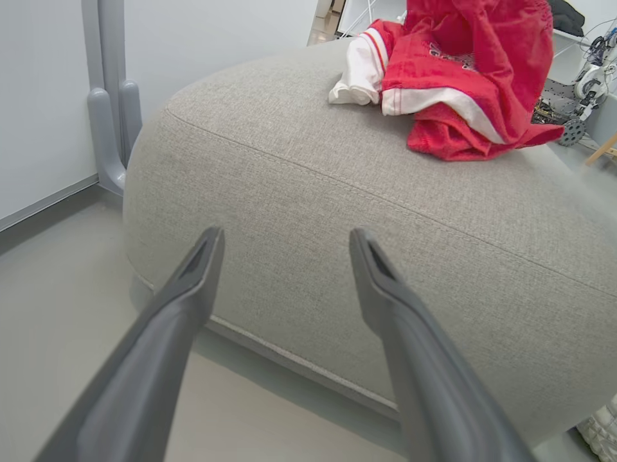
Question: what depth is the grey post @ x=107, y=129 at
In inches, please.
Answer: 19.7 inches.

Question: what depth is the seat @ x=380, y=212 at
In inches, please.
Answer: 10.4 inches.

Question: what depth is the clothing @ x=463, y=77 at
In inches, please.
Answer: 11.1 inches.

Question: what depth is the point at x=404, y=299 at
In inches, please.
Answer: 3.1 inches.

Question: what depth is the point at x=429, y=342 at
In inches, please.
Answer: 2.7 inches.

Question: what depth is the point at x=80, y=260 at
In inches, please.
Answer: 19.0 inches.

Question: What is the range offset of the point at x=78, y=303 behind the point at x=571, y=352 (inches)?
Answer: 6.2 inches.

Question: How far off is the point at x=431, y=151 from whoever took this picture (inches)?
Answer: 11.5 inches.

